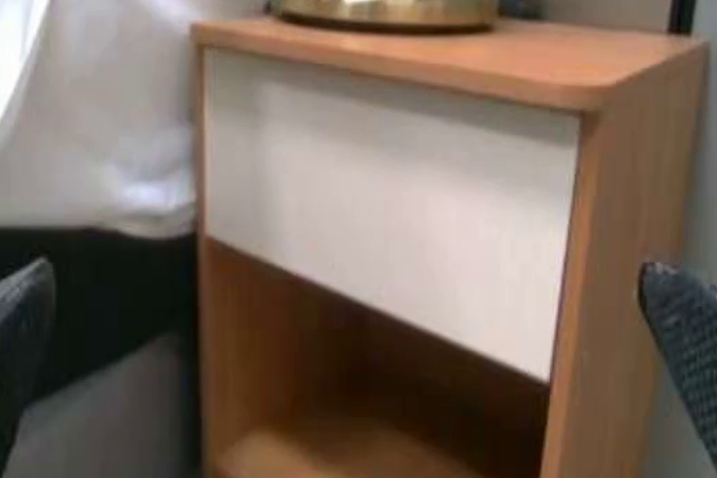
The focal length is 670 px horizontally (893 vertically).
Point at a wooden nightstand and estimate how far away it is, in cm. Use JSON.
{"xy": [451, 307], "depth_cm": 52.9}
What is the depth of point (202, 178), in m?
0.694
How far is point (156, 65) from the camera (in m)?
0.637
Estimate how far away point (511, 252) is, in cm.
48.6
